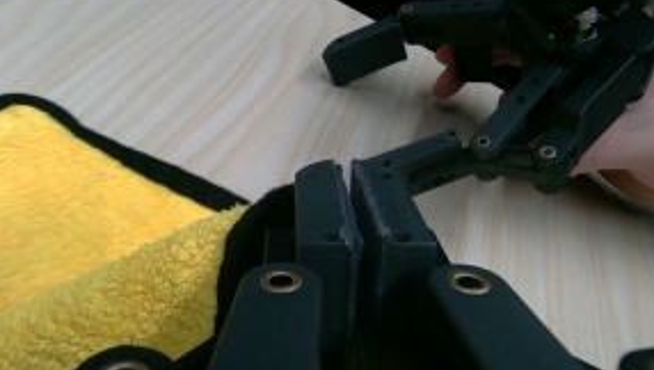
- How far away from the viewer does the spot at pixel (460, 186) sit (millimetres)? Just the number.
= 242
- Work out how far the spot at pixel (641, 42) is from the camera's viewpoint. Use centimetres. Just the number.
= 18.1
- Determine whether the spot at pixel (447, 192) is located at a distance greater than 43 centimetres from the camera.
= no
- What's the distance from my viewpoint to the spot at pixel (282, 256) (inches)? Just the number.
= 3.5
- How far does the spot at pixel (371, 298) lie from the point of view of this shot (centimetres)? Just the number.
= 8.3
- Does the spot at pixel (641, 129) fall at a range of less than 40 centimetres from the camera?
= yes
